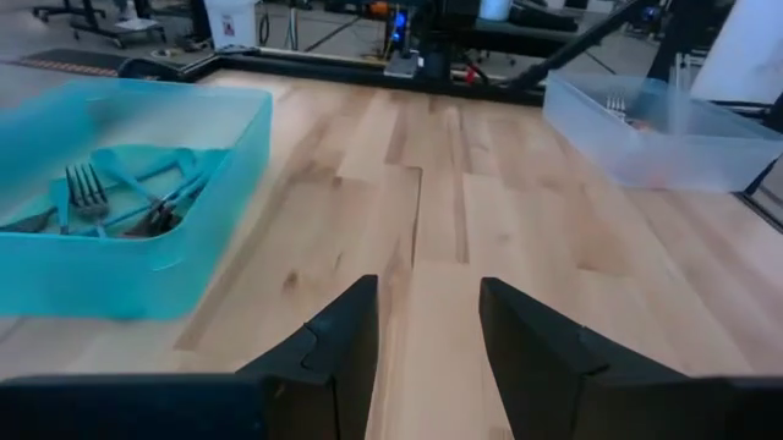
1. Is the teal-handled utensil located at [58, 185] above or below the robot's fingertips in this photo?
Above
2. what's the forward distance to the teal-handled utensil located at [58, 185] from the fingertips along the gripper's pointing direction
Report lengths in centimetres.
22.2 cm
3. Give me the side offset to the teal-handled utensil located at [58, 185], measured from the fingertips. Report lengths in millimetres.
Left 294 mm
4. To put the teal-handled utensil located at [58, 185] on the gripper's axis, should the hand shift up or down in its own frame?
Down
